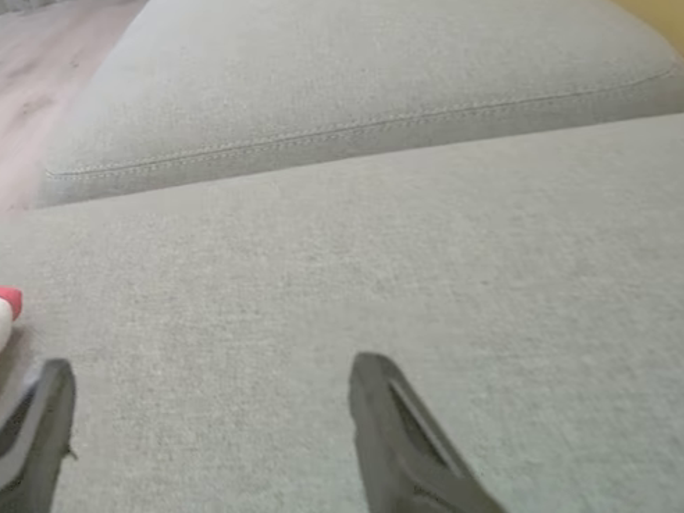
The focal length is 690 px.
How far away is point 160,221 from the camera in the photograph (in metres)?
0.341

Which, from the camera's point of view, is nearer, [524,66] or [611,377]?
[611,377]

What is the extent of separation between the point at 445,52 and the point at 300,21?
180 mm

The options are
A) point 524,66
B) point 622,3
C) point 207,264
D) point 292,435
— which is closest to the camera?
point 292,435

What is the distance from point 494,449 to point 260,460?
64mm

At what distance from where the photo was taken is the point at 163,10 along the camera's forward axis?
92.9cm

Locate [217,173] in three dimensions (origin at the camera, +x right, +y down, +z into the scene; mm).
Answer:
(-100, -67, 550)

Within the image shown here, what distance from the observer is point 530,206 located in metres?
0.311

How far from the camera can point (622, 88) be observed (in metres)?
0.556

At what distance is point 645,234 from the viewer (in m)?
0.283

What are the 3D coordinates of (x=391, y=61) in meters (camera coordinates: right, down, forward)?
(0.036, -0.155, 0.588)

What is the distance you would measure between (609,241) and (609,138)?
4.67 inches

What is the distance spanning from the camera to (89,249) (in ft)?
1.041

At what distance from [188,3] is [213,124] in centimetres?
41.6

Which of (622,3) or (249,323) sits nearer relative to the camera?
(249,323)

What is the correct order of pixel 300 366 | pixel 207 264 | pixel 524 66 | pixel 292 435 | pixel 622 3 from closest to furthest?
pixel 292 435, pixel 300 366, pixel 207 264, pixel 524 66, pixel 622 3

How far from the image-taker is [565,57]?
1.875 ft

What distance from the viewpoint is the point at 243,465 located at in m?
0.191

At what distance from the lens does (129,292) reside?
27.3cm

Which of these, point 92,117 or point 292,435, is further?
point 92,117

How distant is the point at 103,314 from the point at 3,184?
4.458ft

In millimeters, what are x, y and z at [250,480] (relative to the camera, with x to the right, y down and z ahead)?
(-25, 63, 186)

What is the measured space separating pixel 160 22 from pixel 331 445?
762 mm
